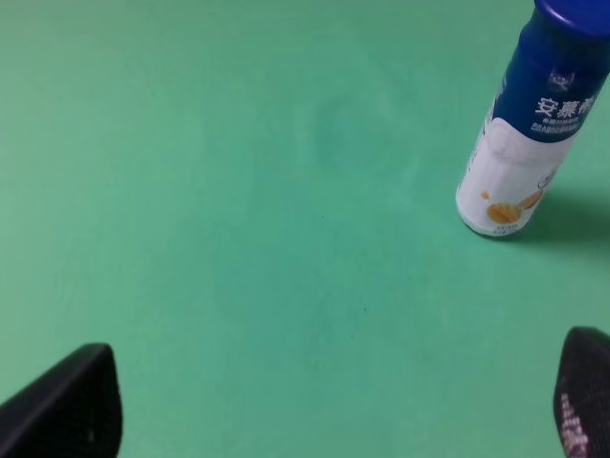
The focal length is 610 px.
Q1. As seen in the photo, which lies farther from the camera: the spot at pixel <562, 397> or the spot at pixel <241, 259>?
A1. the spot at pixel <241, 259>

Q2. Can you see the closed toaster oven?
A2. no

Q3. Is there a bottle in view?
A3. yes

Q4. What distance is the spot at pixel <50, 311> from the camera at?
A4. 0.339 m

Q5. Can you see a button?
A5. no

